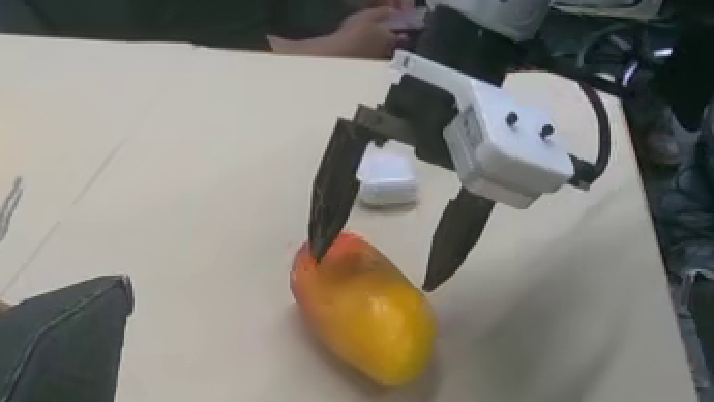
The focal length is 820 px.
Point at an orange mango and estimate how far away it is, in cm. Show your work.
Location: (369, 316)
Edge pixels: (302, 248), (423, 370)
Span in the image = √((423 − 302)² + (370 − 248)²) = 172 px
Physical span ≈ 9.2 cm
Distance from the camera = focal length × physical span ÷ span in the image = 820 × 9.2 ÷ 172 = 43.9 cm
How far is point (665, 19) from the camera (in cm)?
39.1
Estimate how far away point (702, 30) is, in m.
0.400
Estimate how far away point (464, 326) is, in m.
0.446
